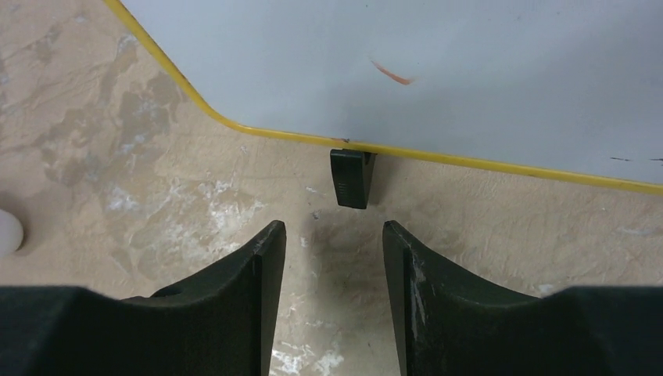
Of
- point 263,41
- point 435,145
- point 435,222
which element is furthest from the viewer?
point 435,222

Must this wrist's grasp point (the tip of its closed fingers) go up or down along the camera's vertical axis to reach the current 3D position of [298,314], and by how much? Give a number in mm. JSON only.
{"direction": "down", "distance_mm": 32}

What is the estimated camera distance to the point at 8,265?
218 millimetres

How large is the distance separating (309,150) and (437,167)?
0.062m

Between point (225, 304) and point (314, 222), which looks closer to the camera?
point (225, 304)

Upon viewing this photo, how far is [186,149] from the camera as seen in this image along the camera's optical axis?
0.624 feet

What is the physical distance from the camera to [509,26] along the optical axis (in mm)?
74

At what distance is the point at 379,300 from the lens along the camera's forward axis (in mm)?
152

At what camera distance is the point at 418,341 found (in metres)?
0.088

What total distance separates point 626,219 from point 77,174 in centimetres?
28.8

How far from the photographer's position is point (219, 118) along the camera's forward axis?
15.2cm

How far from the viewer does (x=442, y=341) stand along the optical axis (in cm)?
6.9

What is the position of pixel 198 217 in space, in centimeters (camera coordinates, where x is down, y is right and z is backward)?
(1.3, -7.5, -18.3)

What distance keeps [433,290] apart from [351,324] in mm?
85

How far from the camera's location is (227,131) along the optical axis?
0.604 feet

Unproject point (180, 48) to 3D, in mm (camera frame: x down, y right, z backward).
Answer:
(-49, -53, -113)

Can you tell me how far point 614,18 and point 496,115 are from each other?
0.037 m

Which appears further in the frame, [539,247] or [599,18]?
[539,247]

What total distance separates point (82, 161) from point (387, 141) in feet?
0.644

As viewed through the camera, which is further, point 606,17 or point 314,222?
point 314,222

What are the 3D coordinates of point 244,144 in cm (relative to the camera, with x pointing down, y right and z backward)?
(-2.6, -5.0, -18.0)

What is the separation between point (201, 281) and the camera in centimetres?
8.3

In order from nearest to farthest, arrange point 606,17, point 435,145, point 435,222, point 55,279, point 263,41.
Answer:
point 606,17, point 263,41, point 435,145, point 435,222, point 55,279

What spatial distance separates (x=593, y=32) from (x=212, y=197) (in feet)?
0.553

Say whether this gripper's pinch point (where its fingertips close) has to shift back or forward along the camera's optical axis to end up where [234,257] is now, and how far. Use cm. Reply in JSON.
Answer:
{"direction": "back", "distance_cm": 4.6}

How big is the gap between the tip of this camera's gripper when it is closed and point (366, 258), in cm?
1.7

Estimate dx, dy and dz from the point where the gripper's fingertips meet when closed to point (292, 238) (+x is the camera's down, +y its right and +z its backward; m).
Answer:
(-0.004, -0.020, -0.019)
